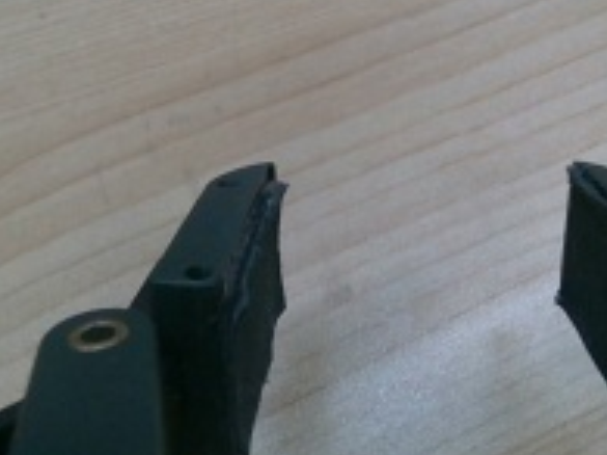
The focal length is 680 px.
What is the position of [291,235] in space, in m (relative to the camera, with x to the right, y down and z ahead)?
(-0.002, 0.001, 0.145)

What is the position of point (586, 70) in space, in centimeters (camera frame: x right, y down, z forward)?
(6.8, -3.8, 15.5)

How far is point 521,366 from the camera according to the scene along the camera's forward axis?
5.04 inches

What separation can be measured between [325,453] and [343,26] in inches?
3.99

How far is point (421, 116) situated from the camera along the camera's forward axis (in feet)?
0.51

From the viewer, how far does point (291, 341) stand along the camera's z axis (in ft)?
0.44

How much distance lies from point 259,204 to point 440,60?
0.09m

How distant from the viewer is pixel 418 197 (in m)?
0.15

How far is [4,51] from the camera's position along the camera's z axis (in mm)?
176

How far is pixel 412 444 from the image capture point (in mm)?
124

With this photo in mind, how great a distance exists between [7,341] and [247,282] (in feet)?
0.27

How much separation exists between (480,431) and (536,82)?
0.08 meters

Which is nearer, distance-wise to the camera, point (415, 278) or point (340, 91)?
point (415, 278)

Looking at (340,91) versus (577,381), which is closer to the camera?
(577,381)

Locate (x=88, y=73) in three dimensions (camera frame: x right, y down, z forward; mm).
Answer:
(-53, -39, 170)

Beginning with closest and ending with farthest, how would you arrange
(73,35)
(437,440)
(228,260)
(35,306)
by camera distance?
(228,260)
(437,440)
(35,306)
(73,35)

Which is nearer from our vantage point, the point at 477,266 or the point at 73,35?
the point at 477,266

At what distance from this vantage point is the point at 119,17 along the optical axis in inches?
6.97

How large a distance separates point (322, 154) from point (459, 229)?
35mm

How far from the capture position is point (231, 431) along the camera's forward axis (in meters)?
0.08

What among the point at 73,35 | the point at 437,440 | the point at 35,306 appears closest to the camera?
the point at 437,440

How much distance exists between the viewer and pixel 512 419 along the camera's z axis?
12.4cm
